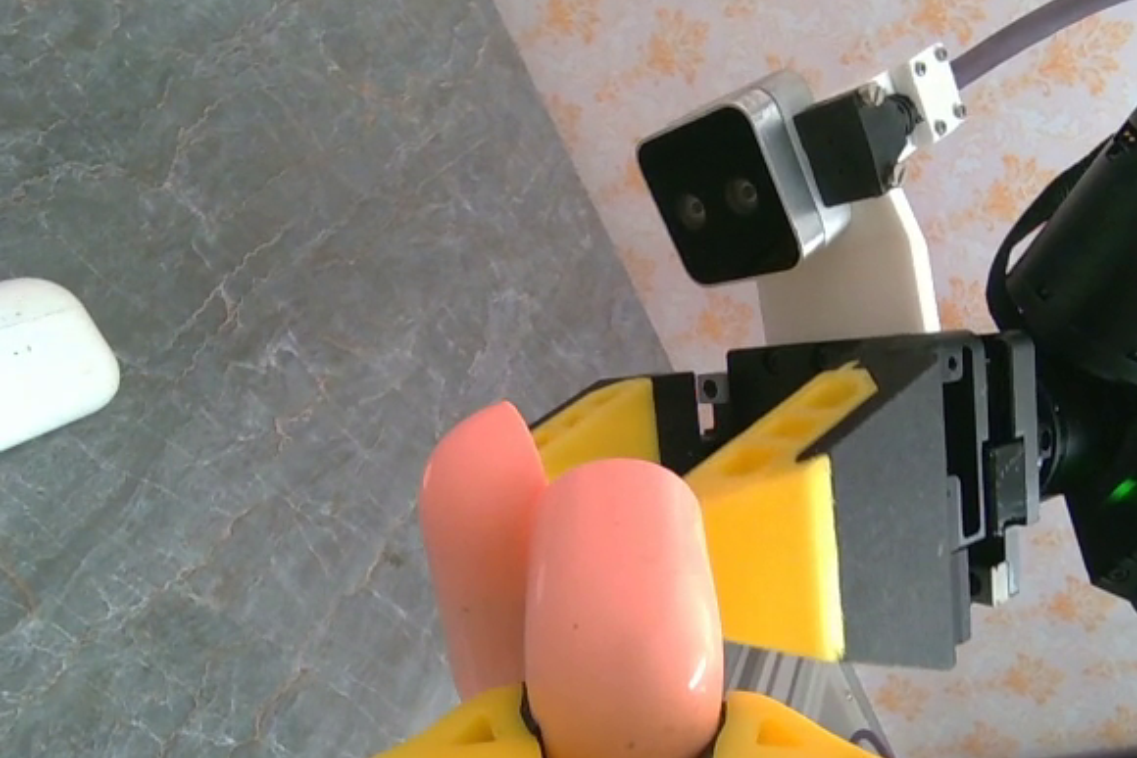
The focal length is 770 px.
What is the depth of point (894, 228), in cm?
17.6
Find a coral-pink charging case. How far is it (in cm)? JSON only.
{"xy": [612, 629], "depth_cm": 7.1}
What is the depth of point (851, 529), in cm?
12.7
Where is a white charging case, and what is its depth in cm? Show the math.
Location: (44, 359)
Edges: (59, 284), (59, 427)
Size in pixels = 427 - 284 = 143 px
Real size: about 4.5 cm
Distance = focal length * real size / size in pixels = 770 * 4.5 / 143 = 24.2 cm
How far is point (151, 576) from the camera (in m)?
0.253
